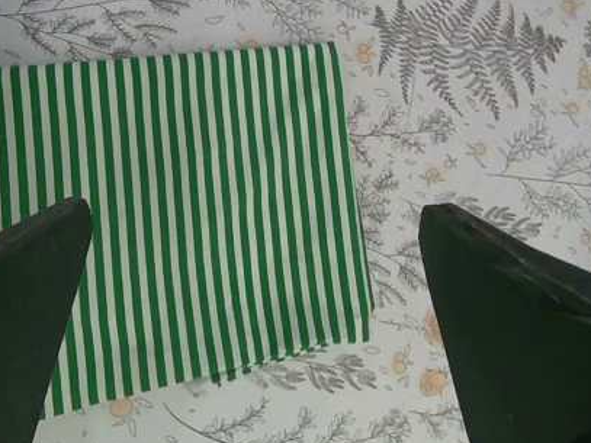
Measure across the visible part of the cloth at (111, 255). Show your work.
Real size ≈ 18.9 cm
Endpoints: (98, 63), (122, 396)
Apparent size = √((122 − 98)² + (396 − 63)²) = 334 px
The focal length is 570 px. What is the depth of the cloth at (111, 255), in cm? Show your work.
Distance = focal length × real size / apparent size = 570 × 18.9 / 334 = 32.3 cm
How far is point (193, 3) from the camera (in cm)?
36.1
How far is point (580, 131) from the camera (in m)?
0.421
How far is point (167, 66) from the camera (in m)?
0.340
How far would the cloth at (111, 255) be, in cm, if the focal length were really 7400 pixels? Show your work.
Distance = focal length × real size / apparent size = 7400 × 18.9 / 334 = 418.7 cm
